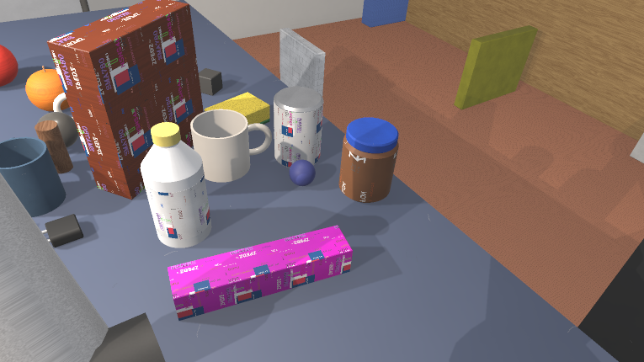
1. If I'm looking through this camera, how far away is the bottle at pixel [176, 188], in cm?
Around 51.5cm.
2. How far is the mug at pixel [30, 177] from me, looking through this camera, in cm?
Around 57.1cm.
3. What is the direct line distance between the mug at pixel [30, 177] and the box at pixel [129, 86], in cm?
Around 16.6cm.
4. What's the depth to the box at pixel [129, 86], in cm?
Around 57.3cm.
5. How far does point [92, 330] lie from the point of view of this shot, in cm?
Around 18.2cm.
